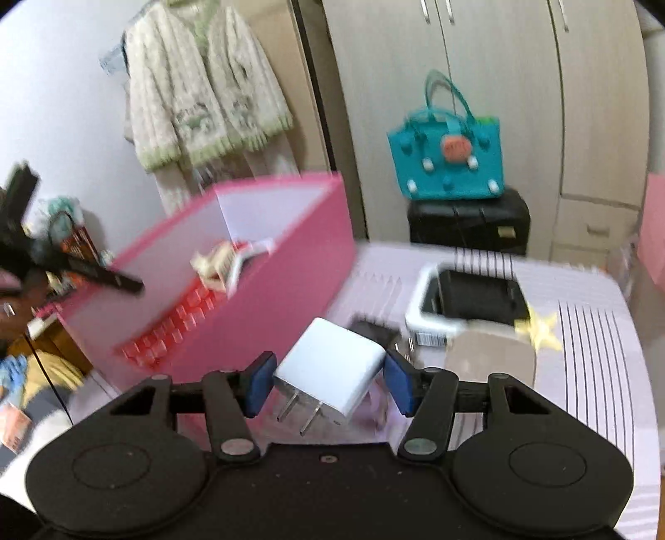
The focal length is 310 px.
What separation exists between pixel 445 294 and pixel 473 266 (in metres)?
0.107

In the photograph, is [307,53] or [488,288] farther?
[307,53]

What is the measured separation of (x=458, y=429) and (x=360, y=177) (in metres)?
1.001

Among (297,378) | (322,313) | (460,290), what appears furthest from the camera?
(322,313)

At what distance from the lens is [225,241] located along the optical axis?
459 millimetres

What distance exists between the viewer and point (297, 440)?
213 millimetres

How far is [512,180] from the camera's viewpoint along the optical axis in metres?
0.830

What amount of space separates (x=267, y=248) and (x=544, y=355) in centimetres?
34.5

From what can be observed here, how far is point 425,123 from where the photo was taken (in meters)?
0.709

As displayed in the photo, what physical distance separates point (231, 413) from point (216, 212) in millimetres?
416

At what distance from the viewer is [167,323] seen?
0.338m

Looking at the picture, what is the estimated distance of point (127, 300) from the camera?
309mm

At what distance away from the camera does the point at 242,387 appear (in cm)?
9.6

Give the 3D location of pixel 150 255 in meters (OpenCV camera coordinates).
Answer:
(-0.219, -0.041, 0.337)

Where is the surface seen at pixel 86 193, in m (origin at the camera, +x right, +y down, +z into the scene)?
(-1.111, -0.436, 1.056)

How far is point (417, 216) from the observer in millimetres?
821

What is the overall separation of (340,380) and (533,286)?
0.293 meters

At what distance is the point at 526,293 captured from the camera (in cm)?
28.9

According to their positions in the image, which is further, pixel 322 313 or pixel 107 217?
pixel 107 217

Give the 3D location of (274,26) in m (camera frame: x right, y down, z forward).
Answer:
(-0.203, -1.012, 0.862)

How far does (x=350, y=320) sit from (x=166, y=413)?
0.251 meters

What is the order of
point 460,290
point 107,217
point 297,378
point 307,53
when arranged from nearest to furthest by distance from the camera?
point 297,378 < point 460,290 < point 307,53 < point 107,217

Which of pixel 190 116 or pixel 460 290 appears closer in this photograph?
pixel 460 290
